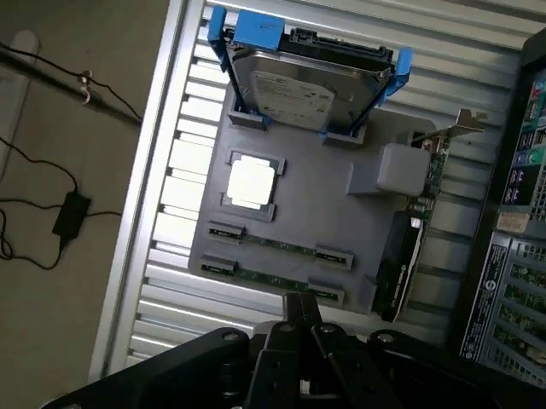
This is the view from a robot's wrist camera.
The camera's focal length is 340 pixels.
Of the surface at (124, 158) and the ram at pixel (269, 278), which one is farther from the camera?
the surface at (124, 158)
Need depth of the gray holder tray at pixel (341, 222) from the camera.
about 34.2 centimetres
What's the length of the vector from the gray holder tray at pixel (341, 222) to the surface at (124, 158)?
about 106.8 centimetres
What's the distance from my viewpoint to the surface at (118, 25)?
about 118.4 centimetres
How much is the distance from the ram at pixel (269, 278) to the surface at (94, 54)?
about 122.7 centimetres
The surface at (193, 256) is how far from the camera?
about 35.1 centimetres
